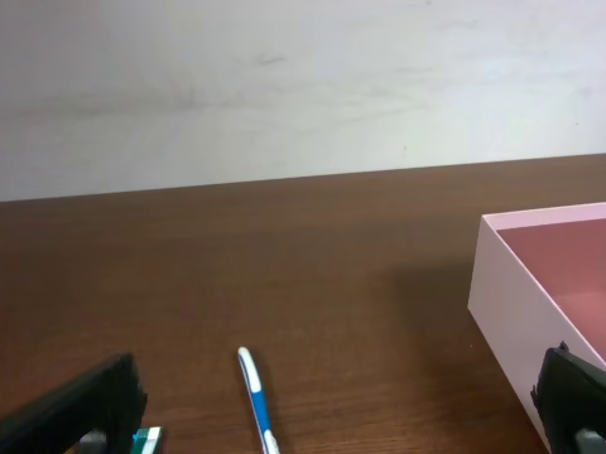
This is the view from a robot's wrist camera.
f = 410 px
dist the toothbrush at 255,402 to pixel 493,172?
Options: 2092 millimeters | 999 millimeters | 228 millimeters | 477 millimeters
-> 477 millimeters
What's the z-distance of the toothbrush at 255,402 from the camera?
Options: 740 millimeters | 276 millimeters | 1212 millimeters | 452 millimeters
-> 276 millimeters
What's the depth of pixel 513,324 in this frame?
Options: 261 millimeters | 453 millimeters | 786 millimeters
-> 261 millimeters
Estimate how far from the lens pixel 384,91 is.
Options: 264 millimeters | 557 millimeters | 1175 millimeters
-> 557 millimeters
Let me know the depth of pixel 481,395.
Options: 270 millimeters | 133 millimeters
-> 270 millimeters
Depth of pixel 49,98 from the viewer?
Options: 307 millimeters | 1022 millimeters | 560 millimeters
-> 560 millimeters
